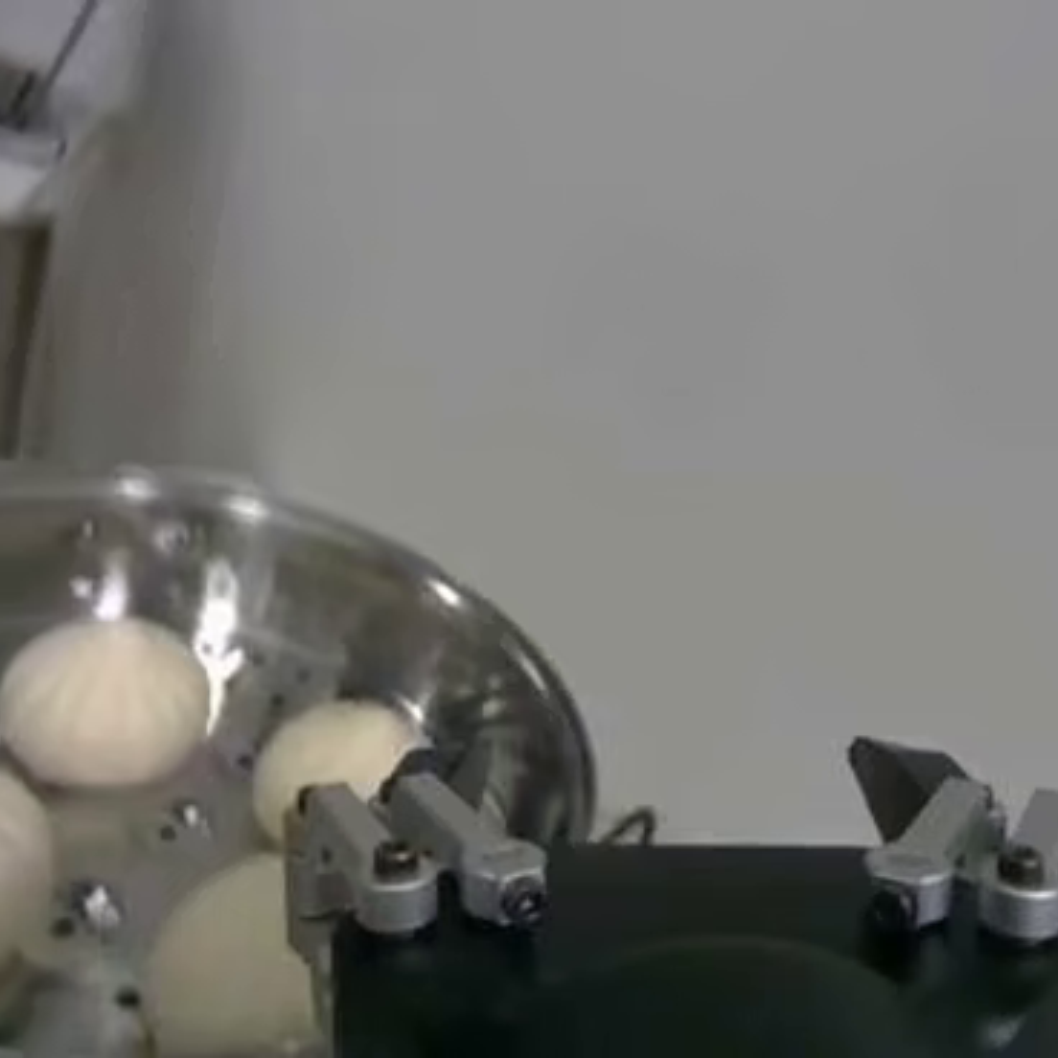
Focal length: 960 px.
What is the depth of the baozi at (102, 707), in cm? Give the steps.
Real span: about 6.3 cm
Edge pixels: (102, 622), (102, 789)
Span in pixels = 789 - 622 = 167 px
Distance from the camera = focal length * real span / span in pixels = 960 * 6.3 / 167 = 36.2 cm
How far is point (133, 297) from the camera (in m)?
1.22
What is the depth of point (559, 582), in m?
0.67
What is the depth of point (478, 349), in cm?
71.8
